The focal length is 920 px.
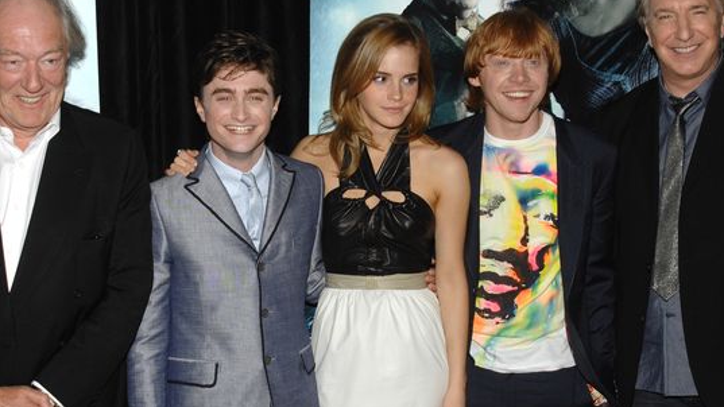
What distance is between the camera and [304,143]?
2.78 meters

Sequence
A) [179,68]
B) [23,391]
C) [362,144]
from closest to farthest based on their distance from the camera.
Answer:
1. [23,391]
2. [362,144]
3. [179,68]

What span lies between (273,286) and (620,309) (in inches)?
41.1

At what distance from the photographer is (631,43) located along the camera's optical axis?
3.63 metres

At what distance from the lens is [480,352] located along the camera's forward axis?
2667 mm

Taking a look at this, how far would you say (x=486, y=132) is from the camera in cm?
279

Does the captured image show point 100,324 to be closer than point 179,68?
Yes

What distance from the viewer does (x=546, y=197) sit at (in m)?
2.67

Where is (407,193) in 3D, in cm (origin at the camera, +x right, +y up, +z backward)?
(13, 3, -257)

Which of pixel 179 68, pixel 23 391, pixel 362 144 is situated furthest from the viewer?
pixel 179 68

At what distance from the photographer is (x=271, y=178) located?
8.06 ft

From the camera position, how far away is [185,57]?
10.8 feet

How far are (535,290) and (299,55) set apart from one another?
1.29 meters

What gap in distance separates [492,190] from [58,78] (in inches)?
48.6

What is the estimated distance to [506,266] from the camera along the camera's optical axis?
8.74 feet

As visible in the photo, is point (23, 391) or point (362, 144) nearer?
point (23, 391)

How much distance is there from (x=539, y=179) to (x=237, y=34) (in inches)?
37.5

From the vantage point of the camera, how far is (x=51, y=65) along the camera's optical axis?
7.76ft

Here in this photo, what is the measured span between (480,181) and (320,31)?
1.07 meters

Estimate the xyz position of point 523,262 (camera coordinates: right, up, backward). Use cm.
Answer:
(46, -17, -266)

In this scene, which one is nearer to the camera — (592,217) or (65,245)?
(65,245)

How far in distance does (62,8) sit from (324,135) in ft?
2.73

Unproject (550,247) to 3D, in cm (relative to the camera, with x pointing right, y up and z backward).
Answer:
(54, -13, -267)
